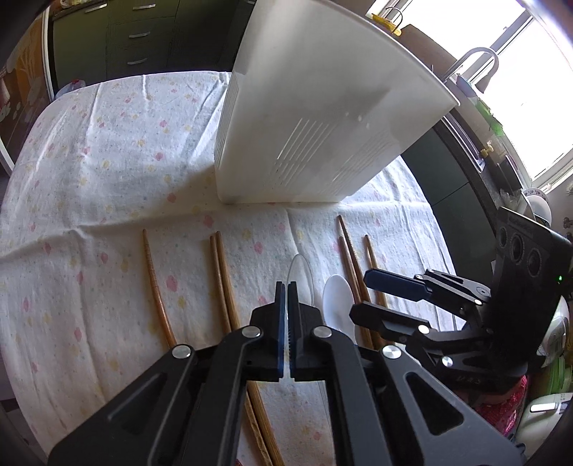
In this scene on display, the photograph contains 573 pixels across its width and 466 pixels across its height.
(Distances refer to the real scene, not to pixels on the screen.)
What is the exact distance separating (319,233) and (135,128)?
21.9cm

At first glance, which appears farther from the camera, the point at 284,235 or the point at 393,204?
the point at 393,204

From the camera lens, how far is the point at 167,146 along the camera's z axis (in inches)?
6.92

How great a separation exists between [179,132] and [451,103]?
239mm

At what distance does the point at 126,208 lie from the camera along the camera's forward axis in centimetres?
14.1

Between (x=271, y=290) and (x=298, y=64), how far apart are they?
0.483ft

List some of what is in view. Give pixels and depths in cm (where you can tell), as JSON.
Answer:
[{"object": "flowered white cloth", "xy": [89, 161]}, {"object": "tall white slotted utensil holder", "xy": [315, 118], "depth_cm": 10.7}, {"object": "clear plastic spoon", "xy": [299, 274]}]

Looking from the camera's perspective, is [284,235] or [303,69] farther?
[284,235]

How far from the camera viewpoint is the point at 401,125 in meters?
0.120

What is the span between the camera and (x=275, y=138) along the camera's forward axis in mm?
117

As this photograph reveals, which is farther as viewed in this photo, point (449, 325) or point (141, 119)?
point (449, 325)

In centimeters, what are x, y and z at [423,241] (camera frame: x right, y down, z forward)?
(20.3, 1.0, 27.7)

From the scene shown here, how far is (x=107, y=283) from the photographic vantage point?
115 mm

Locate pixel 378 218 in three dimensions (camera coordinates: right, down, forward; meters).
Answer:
(0.110, -0.019, 0.242)

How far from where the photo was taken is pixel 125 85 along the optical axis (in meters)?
0.184

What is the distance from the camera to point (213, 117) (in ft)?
0.695

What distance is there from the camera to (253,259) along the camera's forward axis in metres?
0.168

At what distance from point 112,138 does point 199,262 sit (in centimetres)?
16.1
